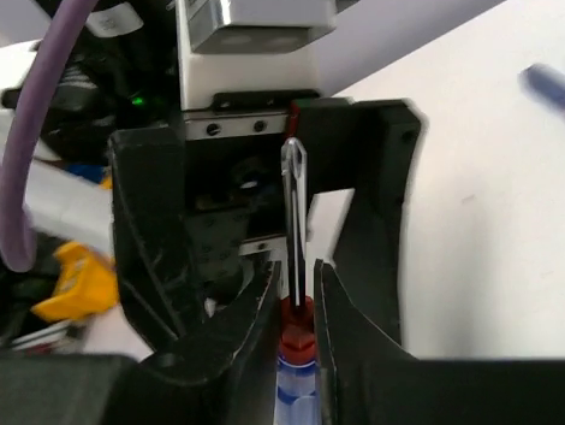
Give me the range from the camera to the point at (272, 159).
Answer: About 8.7 inches.
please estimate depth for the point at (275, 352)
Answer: About 4.7 inches.
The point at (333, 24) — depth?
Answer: About 6.3 inches.
